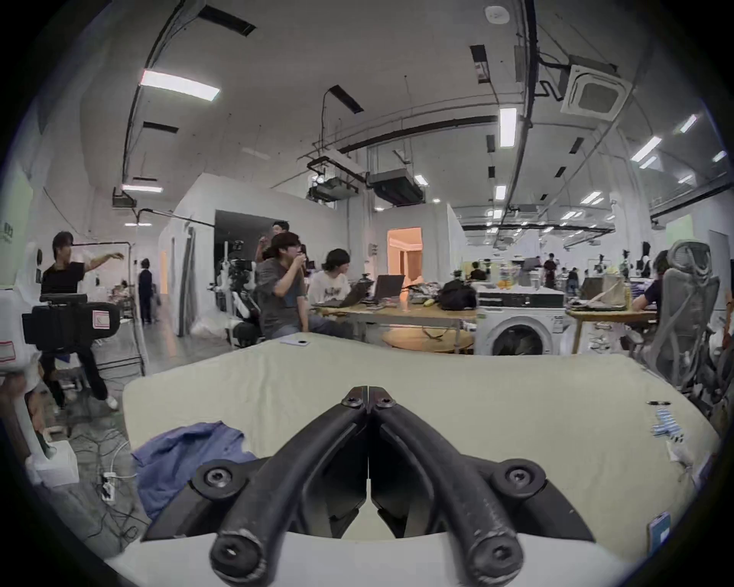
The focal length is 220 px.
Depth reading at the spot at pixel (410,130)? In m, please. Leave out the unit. 3.38
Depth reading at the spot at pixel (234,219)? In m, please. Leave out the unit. 3.80
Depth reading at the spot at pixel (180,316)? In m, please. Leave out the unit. 2.99
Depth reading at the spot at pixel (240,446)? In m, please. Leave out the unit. 0.36
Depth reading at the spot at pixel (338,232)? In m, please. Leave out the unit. 6.42
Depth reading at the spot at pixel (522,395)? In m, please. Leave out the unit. 0.53
